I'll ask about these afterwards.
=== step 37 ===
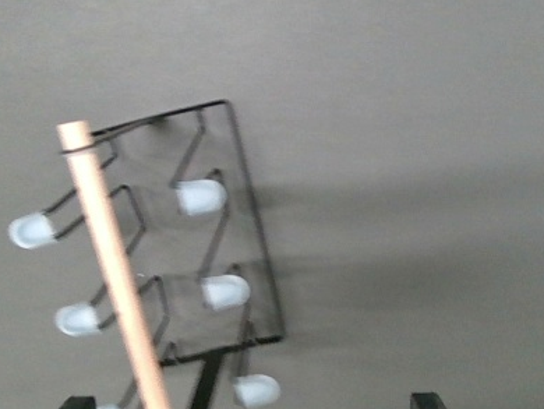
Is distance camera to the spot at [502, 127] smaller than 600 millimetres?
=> yes
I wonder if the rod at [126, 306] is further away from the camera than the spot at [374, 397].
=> no
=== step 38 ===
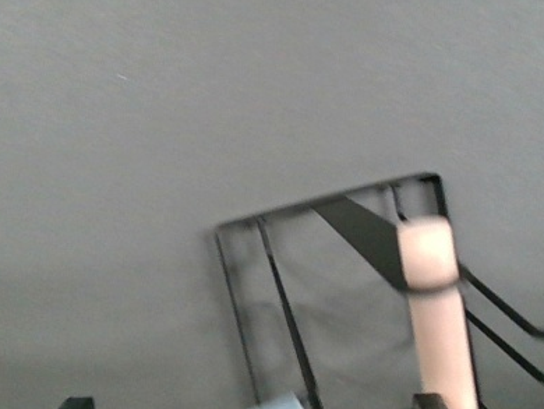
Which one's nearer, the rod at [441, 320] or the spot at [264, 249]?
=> rod at [441, 320]
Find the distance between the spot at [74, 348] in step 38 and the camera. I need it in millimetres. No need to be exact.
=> 315
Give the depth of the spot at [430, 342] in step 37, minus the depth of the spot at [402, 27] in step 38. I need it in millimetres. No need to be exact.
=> 191
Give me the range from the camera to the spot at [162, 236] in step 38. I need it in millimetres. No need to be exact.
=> 311
